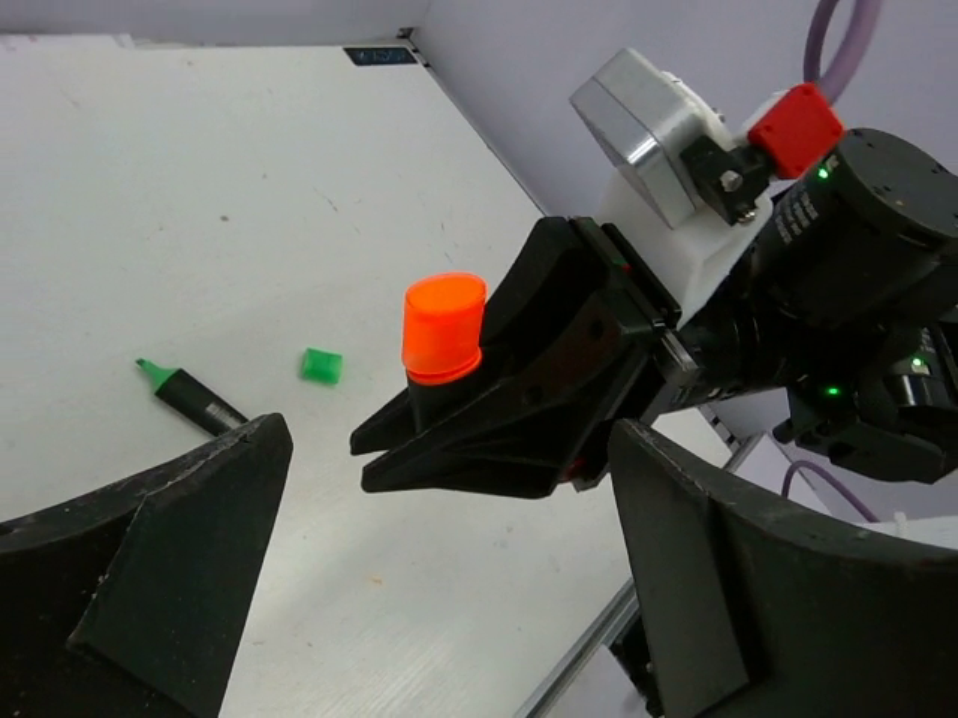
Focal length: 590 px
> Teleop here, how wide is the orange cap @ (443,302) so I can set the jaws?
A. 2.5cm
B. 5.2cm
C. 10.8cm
A. 2.5cm
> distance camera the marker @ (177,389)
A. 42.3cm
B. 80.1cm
A. 42.3cm
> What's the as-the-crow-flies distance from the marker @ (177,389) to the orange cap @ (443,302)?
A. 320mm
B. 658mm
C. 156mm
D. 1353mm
A. 320mm
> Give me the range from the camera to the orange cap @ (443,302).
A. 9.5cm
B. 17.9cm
B. 17.9cm
